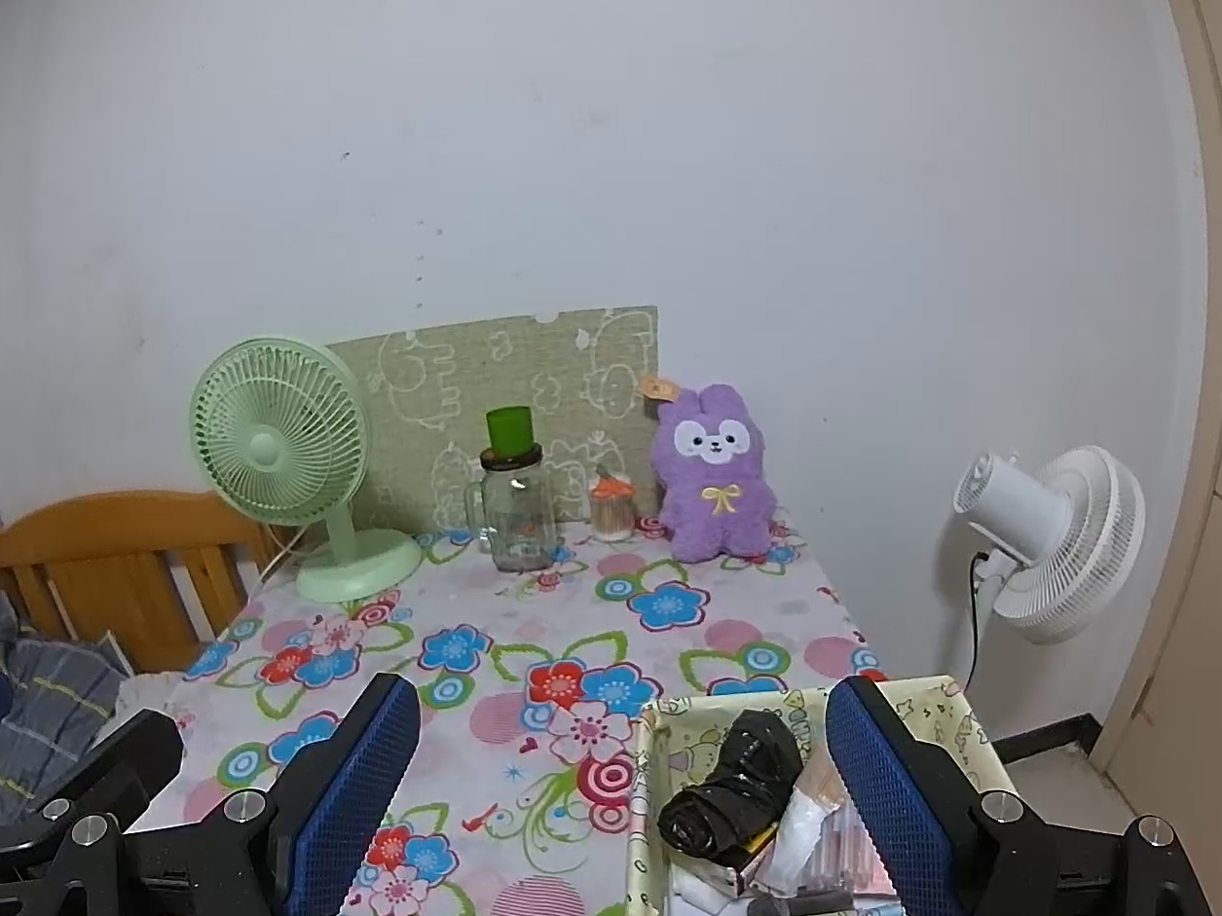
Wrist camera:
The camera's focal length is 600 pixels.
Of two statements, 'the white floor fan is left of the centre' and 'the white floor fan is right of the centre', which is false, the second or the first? The first.
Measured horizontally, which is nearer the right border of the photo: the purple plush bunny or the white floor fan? The white floor fan.
